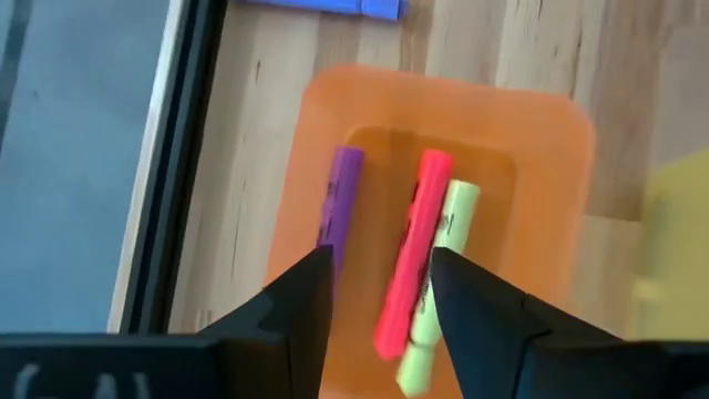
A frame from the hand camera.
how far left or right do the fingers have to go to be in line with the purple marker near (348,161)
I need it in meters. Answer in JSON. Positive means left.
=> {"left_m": 0.016}
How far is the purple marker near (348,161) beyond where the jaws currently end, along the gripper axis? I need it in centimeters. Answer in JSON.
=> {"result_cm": 10.7}
